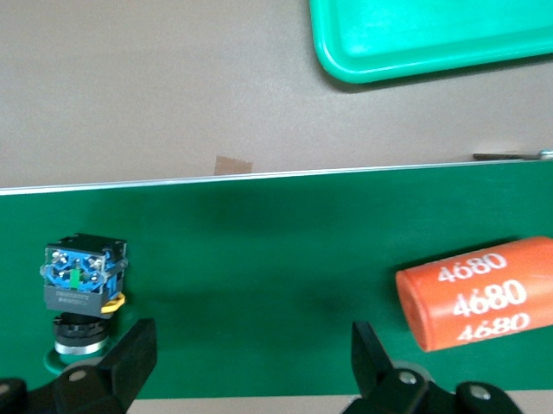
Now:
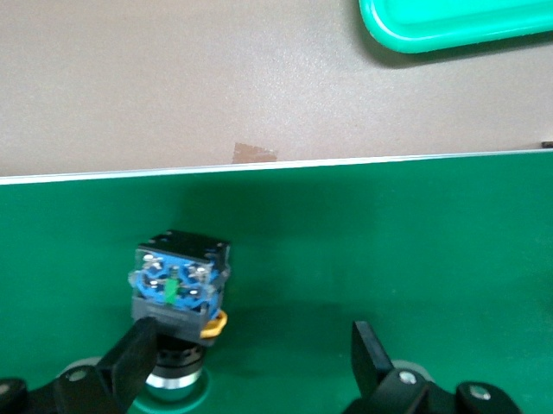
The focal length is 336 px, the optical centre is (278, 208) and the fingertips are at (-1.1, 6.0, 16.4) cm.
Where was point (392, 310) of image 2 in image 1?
[333, 295]
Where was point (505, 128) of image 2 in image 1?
[443, 143]
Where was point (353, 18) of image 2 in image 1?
[313, 52]
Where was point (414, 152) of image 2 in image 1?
[367, 163]
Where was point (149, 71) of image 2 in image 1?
[143, 96]
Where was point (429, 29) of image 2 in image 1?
[372, 63]
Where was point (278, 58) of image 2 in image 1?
[251, 85]
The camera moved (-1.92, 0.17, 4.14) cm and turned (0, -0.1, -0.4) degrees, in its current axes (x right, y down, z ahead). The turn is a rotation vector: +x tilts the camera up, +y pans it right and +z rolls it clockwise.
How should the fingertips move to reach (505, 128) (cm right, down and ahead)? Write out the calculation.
Same point in image 1: (443, 143)
Lens distortion: small
Corrected for the turn = (443, 143) rotated by (0, 0.1, 0.4) degrees = (444, 144)
Disparity in x = 444 - 505 = -61 px
Pixels from centre = 444 - 278 = 166 px
Depth = (focal length × move right - pixels from centre × move ahead) / disparity = (336 × (-1.92) - 166 × 4.14) / (-61) = (-645.12 - 687.24) / (-61) = -1332.36 / (-61) = 21.8 cm
Right of the camera ≈ 15.0 cm
Down from the camera ≈ -5.2 cm
Offset = (right, down, depth) - fingertips = (15.0, -5.2, 21.8) - (-1.1, 6.0, 16.4) = (16.1, -11.2, 5.4) cm
Between the fingers? no
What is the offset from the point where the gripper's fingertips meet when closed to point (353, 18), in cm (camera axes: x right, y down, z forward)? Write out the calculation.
Same point in image 1: (313, 52)
Lens distortion: small
Corrected for the turn = (313, 52) rotated by (0, 0.1, 0.4) degrees = (315, 52)
Disparity in x = 315 - 353 = -38 px
Pixels from centre = 315 - 278 = 37 px
Depth = (focal length × move right - pixels from centre × move ahead) / disparity = (336 × (-1.92) - 37 × 4.14) / (-38) = (-645.12 - 153.18) / (-38) = -798.3 / (-38) = 21.0 cm
Right of the camera ≈ 4.8 cm
Down from the camera ≈ -12.0 cm
Offset = (right, down, depth) - fingertips = (4.8, -12.0, 21.0) - (-1.1, 6.0, 16.4) = (5.9, -18.0, 4.6) cm
Between the fingers? no
